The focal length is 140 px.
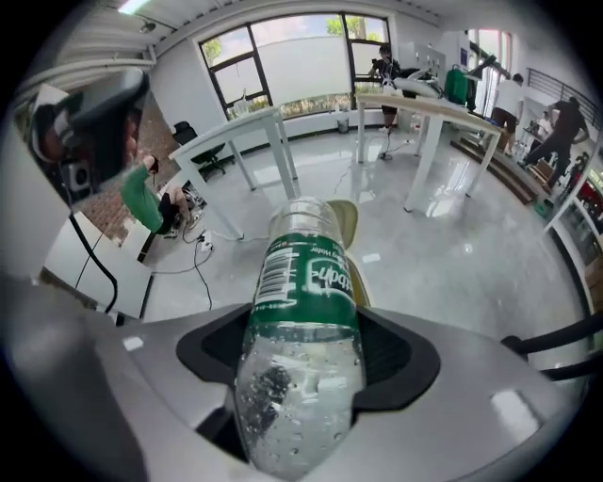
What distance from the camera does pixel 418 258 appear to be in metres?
0.707

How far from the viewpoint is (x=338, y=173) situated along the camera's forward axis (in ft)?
4.493

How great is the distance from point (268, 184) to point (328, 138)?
1536 mm

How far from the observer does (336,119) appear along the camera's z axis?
2.193 metres

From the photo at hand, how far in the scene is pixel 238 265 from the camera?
2.950 ft

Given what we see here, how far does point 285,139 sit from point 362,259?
117.0 centimetres

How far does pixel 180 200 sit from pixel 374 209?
5.463ft

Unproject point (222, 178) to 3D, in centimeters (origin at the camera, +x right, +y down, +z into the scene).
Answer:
(-126.5, -90.0, 189.7)

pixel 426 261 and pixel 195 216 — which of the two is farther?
pixel 195 216

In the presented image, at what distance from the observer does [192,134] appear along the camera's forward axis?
1.658m

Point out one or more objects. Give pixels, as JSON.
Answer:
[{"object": "green label", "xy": [310, 278]}, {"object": "clear water bottle", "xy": [296, 396]}]

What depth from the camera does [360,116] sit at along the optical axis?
1.072m

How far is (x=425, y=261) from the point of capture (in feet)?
2.253

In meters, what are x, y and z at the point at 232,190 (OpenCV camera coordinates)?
(-0.895, -0.569, 1.572)

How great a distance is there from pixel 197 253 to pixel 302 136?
2655mm

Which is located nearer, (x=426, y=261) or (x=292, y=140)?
(x=426, y=261)

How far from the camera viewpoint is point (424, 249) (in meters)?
0.729

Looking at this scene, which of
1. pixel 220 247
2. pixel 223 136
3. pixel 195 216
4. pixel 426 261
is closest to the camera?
pixel 223 136
